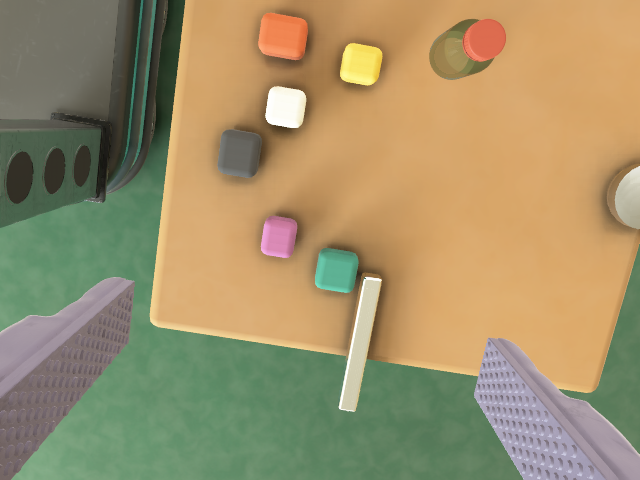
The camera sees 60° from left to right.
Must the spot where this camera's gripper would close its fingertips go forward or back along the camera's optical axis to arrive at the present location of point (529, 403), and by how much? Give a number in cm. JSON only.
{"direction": "back", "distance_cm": 4.1}

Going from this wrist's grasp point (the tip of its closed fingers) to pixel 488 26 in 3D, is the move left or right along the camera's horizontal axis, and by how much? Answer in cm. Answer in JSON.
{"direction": "right", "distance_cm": 10.7}

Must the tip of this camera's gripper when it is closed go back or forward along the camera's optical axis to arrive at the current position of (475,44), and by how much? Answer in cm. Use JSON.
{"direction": "forward", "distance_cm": 13.9}

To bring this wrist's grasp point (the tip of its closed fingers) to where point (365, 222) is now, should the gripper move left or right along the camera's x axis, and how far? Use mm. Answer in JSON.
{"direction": "right", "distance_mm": 41}

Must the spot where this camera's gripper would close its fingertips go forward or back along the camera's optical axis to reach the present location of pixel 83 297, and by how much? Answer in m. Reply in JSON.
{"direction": "back", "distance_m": 0.029}

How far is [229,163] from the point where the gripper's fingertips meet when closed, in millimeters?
244

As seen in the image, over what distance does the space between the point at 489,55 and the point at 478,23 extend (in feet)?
0.067

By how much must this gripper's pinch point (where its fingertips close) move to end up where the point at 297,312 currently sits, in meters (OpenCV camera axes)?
(-0.015, 0.025, 0.267)

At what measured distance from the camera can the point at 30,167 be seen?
715mm

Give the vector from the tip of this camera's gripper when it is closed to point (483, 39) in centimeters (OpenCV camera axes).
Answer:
(10.5, -16.0, 13.8)

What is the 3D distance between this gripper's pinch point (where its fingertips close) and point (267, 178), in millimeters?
261

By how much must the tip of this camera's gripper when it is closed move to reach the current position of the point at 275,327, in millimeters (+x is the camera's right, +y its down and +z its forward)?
(-34, 38, 270)

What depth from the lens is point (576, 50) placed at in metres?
0.432

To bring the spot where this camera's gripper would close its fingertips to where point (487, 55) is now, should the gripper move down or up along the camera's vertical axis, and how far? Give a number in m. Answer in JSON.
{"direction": "up", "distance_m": 0.150}

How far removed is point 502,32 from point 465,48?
0.023m

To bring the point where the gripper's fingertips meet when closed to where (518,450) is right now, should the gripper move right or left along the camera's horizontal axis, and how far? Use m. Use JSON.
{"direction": "right", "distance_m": 0.063}

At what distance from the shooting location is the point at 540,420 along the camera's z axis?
156 millimetres

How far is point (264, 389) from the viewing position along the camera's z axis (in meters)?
1.351

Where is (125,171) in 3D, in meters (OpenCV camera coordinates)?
(-0.368, -0.130, 1.058)

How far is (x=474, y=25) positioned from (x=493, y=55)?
2.2 cm
